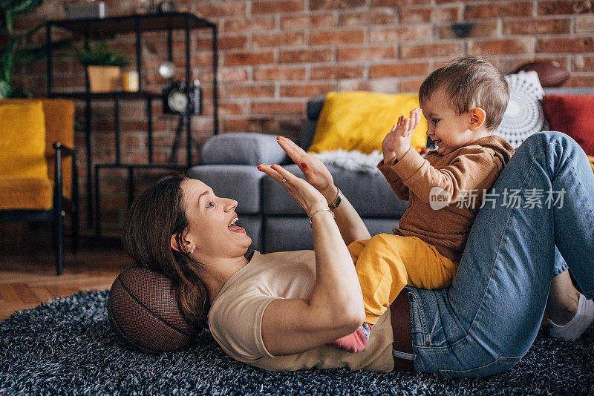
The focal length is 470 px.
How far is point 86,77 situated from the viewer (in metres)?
2.94

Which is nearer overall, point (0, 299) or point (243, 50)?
point (0, 299)

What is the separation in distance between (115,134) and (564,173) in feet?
9.79

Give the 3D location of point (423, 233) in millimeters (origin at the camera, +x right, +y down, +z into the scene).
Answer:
(291, 81, 1092)

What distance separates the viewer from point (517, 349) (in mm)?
1010

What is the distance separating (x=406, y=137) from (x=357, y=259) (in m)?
0.30

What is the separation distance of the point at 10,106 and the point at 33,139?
0.25 metres

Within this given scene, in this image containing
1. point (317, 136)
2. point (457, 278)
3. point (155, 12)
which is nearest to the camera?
point (457, 278)

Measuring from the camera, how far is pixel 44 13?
341 centimetres

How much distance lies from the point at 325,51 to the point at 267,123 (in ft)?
1.91

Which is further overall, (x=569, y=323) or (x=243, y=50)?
(x=243, y=50)

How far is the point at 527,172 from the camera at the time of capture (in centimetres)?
97

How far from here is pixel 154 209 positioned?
1068 millimetres

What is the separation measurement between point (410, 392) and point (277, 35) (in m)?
2.53

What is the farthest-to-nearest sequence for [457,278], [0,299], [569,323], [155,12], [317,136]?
1. [155,12]
2. [317,136]
3. [0,299]
4. [569,323]
5. [457,278]

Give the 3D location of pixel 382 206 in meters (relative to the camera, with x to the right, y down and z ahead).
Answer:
(0.34, 0.03, 1.89)

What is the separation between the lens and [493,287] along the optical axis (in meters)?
0.96

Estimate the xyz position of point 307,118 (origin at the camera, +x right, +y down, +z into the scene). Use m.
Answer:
(0.06, -0.51, 3.03)

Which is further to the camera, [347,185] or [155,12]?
[155,12]

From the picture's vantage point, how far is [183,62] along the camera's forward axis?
321 cm

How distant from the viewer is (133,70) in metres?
3.31

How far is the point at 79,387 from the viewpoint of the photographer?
3.35 feet

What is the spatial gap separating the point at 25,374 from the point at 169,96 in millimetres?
2099
